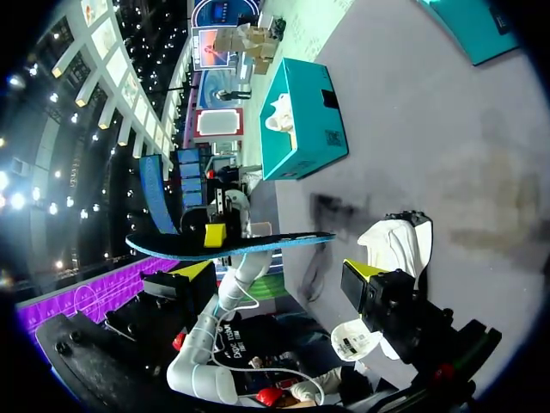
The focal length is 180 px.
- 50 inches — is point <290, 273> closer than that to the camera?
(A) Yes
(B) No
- (A) Yes
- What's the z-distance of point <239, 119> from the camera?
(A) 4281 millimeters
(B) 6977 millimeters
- (B) 6977 millimeters
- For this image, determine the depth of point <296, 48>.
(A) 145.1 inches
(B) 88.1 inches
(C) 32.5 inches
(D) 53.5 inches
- (B) 88.1 inches
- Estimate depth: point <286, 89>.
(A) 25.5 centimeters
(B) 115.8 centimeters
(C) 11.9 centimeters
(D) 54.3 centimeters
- (D) 54.3 centimeters
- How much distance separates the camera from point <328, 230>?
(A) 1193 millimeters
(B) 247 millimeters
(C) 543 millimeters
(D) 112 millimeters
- (C) 543 millimeters
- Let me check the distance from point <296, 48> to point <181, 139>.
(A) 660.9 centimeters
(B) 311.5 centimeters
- (A) 660.9 centimeters
